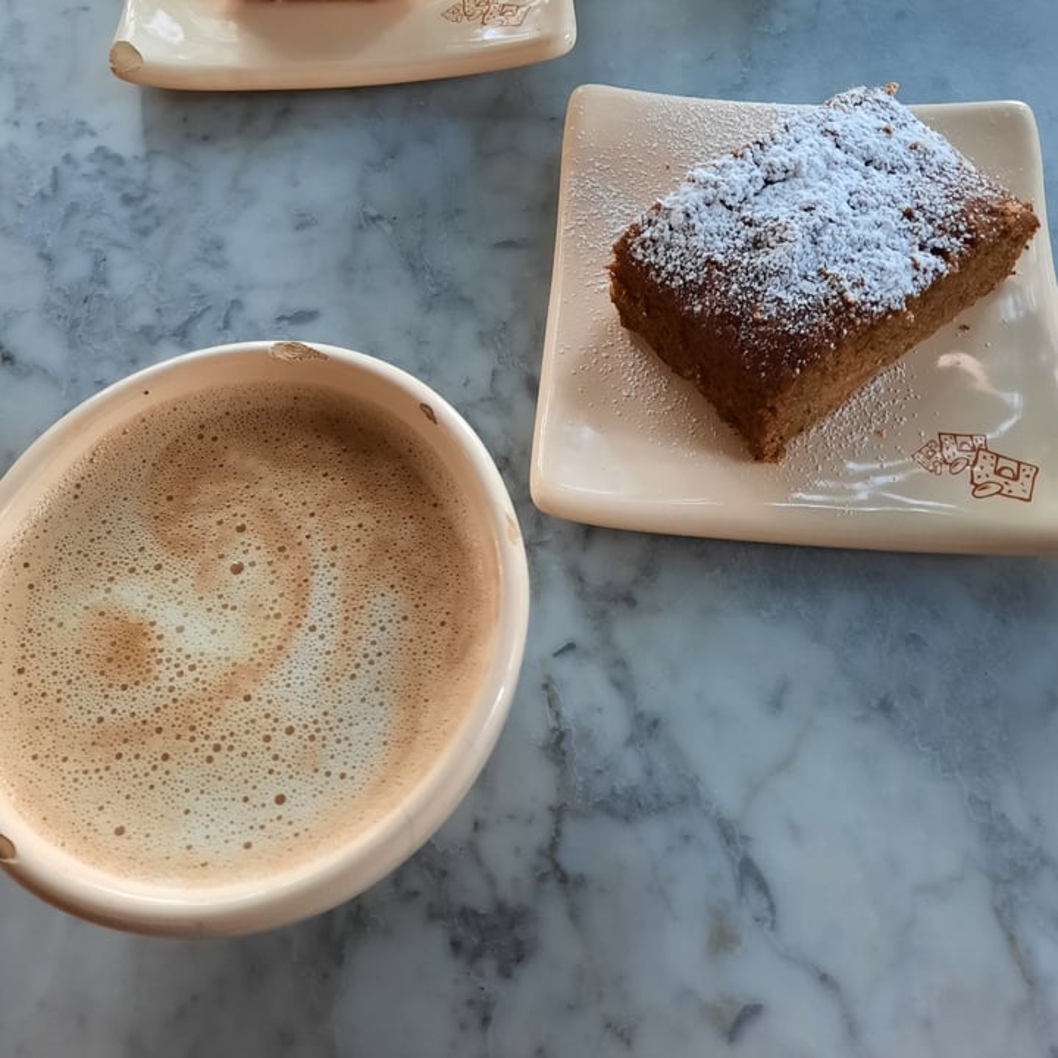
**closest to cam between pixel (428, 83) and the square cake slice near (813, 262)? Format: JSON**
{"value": "square cake slice near (813, 262)"}

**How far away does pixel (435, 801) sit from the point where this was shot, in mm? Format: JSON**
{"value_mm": 244}

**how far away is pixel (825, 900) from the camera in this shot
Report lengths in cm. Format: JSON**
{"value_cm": 28.3}

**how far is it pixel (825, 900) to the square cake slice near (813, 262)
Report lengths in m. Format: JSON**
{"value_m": 0.122}

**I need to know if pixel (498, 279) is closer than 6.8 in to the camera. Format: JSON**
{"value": false}

